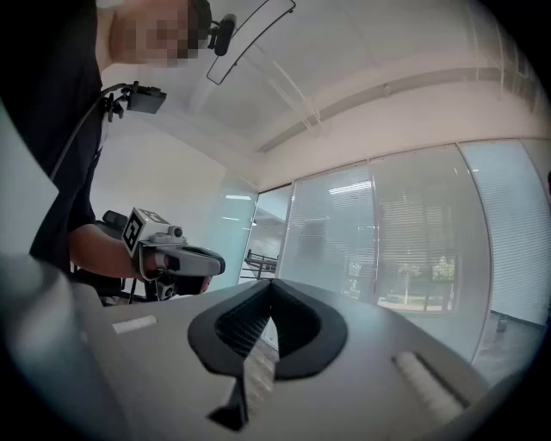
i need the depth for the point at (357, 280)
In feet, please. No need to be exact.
3
